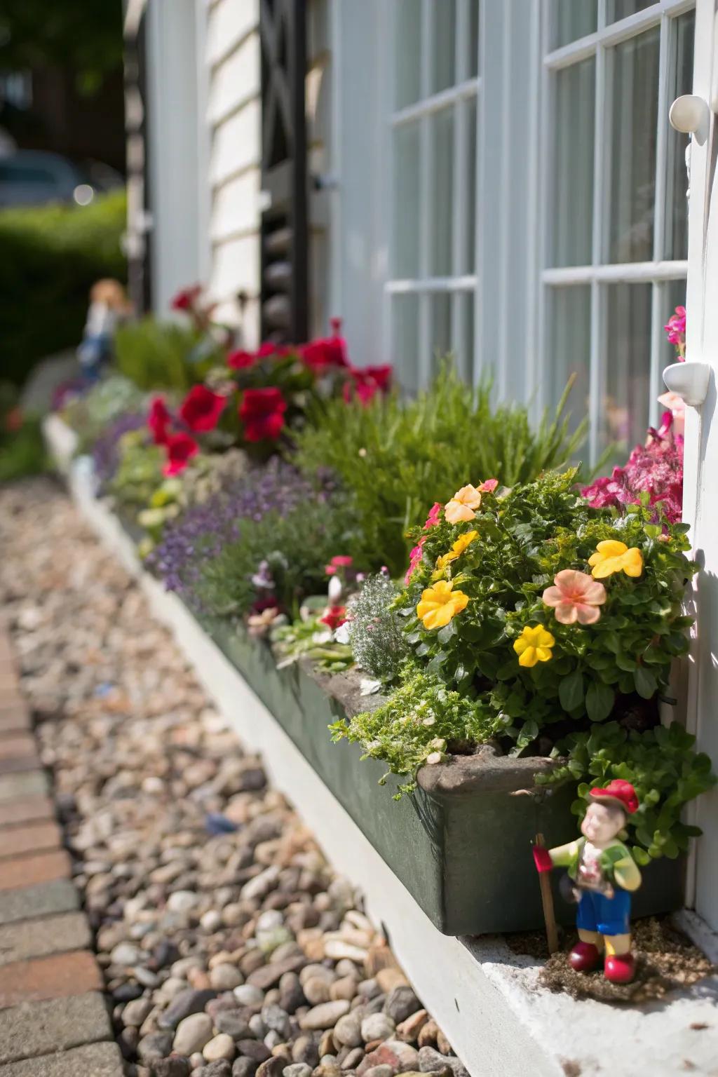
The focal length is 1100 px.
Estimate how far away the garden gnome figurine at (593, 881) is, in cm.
166.2
